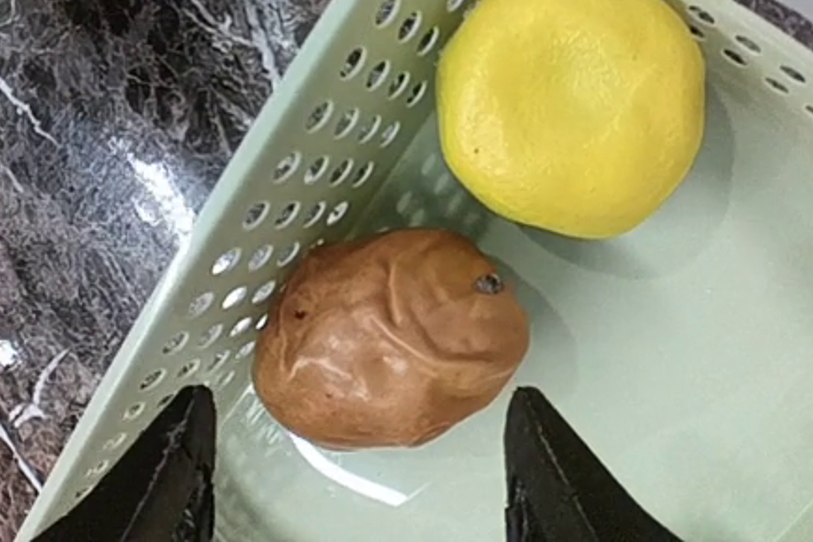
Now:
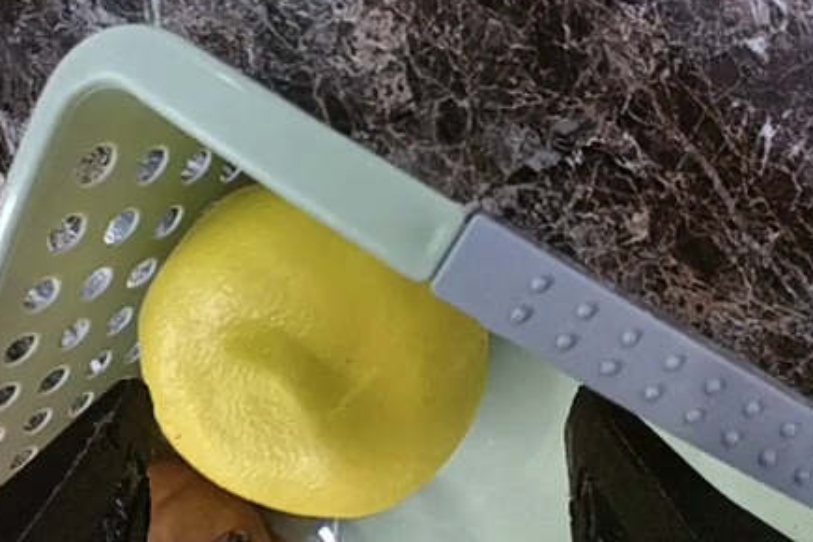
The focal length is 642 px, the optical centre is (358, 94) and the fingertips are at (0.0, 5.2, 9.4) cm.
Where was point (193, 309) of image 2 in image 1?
[513, 26]
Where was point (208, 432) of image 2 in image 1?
[511, 139]
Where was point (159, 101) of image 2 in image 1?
out of view
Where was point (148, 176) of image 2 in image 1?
out of view
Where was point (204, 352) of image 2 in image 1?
[518, 61]
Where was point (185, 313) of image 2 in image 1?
[506, 30]
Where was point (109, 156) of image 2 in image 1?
out of view
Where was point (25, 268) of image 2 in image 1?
out of view
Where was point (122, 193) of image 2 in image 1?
out of view
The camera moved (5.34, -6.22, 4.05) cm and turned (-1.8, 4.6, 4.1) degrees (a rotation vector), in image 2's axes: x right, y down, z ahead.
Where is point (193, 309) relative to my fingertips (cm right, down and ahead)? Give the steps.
Same point in image 1: (513, 26)
Lens distortion: noticeable, but triangulation still works here
Without the rotation = (513, 26) rotated by (1.8, -4.6, -4.1) degrees = (454, -2)
Disparity in y = -2 - 309 = -311 px
Pixels from centre = -2 - 94 = -96 px
Depth = (focal length * move down - pixels from centre * move ahead) / disparity = (642 * (-6.22) - (-96) * 4.05) / (-311) = (-3993.24 - (-388.8)) / (-311) = -3604.44 / (-311) = 11.6 cm
Right of the camera ~ -3.2 cm
Down from the camera ~ 4.1 cm
From the fingertips = (right, down, depth) - fingertips = (-3.2, 4.1, 11.6) - (0.0, 5.2, 9.4) = (-3.2, -1.1, 2.2) cm
Between the fingers? no
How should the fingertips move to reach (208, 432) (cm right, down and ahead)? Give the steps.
Same point in image 1: (511, 139)
Lens distortion: too large to triangulate
Depth ~ 10.9 cm
Right of the camera ~ -2.9 cm
Down from the camera ~ 6.5 cm
From the fingertips = (right, down, depth) - fingertips = (-2.9, 6.5, 10.9) - (0.0, 5.2, 9.4) = (-2.9, 1.3, 1.5) cm
Between the fingers? maybe
